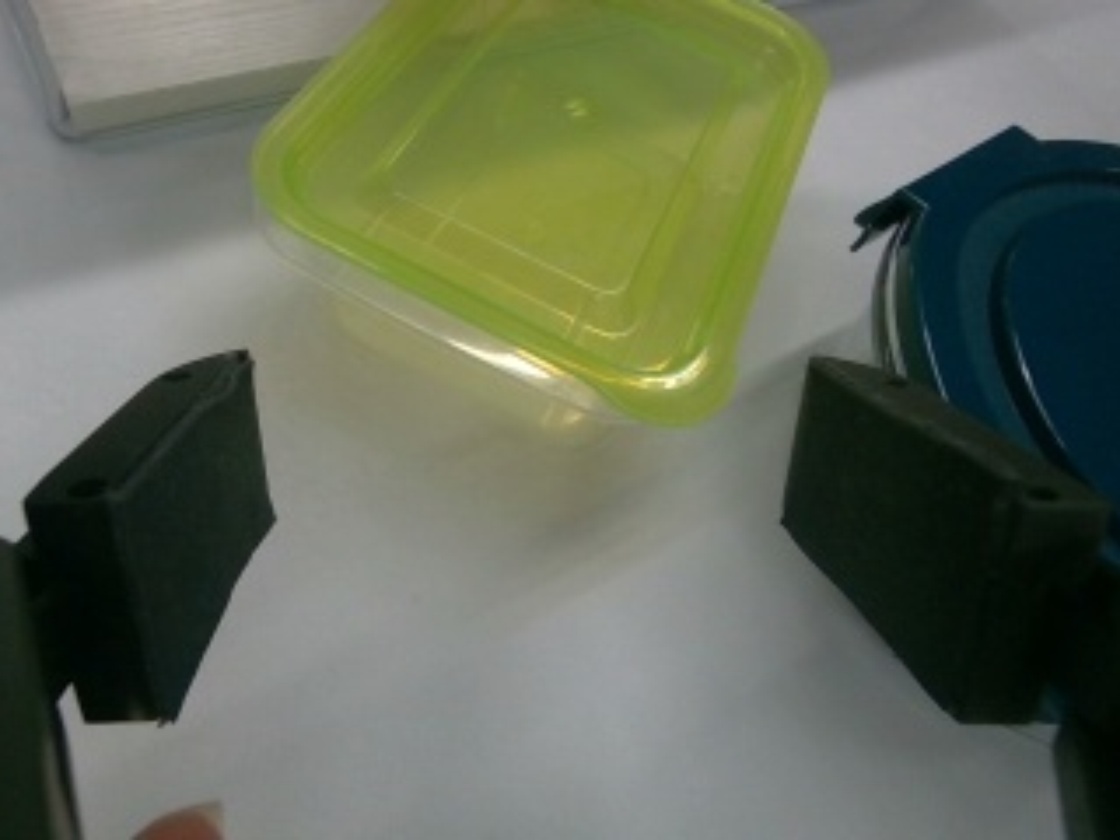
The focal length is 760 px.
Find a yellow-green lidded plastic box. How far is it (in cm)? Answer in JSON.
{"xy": [547, 194], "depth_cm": 17.9}
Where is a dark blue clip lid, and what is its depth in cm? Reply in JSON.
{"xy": [1083, 334], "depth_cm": 15.8}
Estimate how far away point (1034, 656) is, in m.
0.08
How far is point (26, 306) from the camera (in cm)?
18.7
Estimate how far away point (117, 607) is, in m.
0.07
